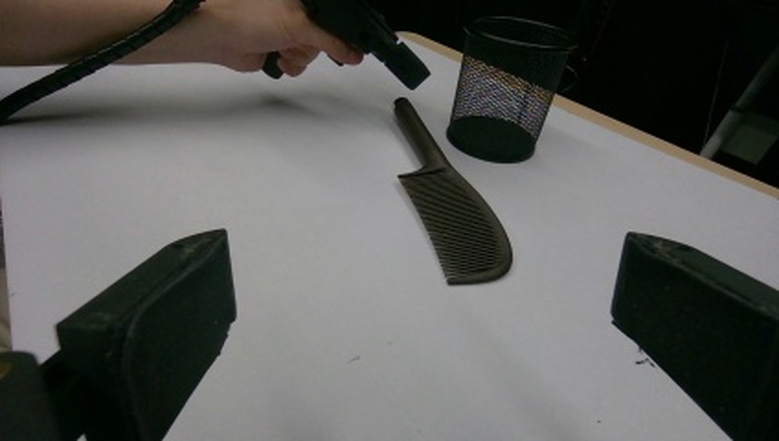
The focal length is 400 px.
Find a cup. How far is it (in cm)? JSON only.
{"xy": [517, 48], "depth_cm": 28.5}
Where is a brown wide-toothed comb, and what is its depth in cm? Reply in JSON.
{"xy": [463, 226], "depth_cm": 25.9}
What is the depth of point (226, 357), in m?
0.179
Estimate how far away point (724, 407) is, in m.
0.067
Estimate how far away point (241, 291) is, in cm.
21.0
